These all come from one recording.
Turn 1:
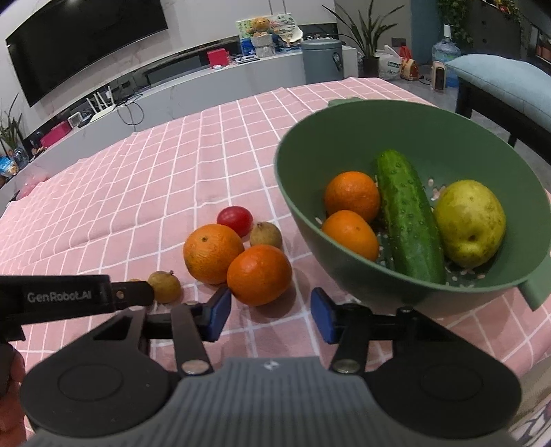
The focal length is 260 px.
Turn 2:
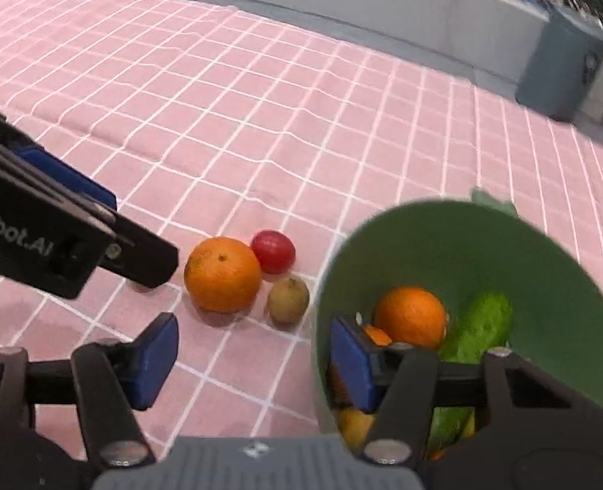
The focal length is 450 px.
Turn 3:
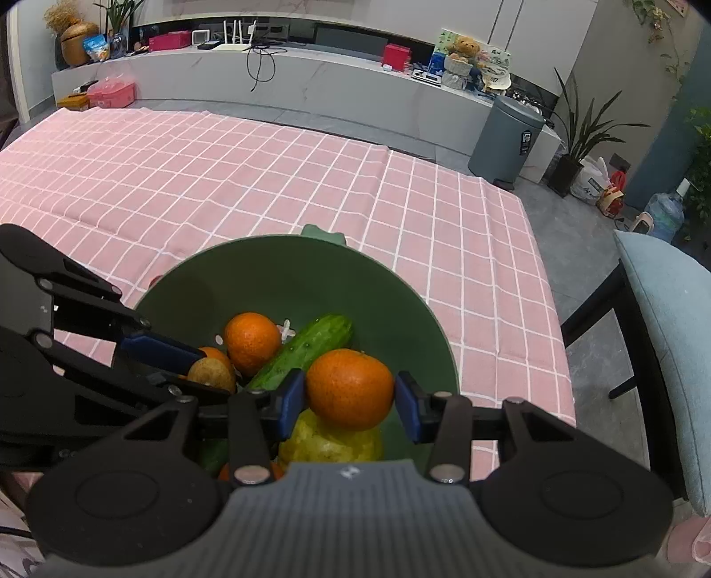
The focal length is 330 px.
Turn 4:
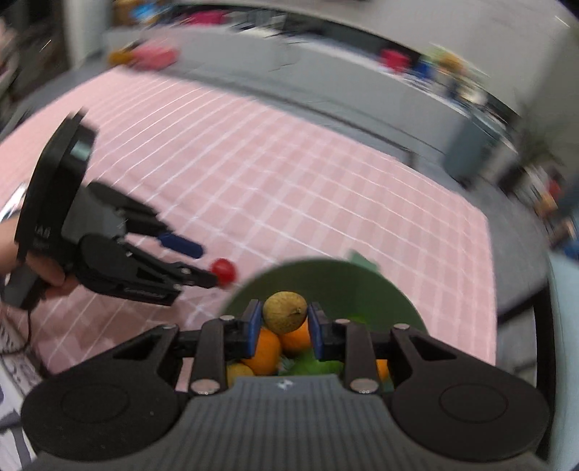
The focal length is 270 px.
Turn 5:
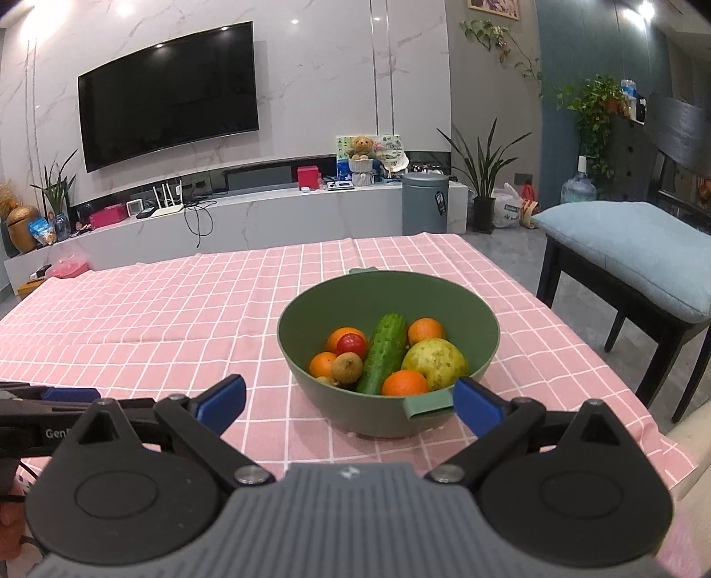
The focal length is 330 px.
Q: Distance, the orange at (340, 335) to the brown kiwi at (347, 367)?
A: 6.4 centimeters
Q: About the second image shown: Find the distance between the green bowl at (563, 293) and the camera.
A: 25.3 centimeters
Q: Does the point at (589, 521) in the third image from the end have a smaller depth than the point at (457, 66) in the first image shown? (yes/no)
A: yes
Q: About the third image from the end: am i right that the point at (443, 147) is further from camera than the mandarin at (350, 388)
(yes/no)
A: yes
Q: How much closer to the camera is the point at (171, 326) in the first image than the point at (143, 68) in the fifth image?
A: 123.9 centimeters
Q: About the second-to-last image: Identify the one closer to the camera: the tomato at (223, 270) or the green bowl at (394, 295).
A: the green bowl
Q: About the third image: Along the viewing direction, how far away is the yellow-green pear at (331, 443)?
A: 15.5 centimeters
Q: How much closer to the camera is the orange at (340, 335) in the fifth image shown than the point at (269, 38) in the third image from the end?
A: 105.1 centimeters
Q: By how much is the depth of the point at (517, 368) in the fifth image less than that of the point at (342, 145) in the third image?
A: 16.4 centimeters
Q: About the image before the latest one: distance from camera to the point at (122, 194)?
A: 23.2 centimeters
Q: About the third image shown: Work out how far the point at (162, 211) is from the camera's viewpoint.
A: 33.8 centimeters
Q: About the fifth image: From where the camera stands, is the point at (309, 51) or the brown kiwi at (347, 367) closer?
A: the brown kiwi at (347, 367)
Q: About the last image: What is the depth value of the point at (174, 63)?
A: 135.7 centimeters
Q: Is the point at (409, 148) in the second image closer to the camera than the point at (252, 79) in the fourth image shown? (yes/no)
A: yes
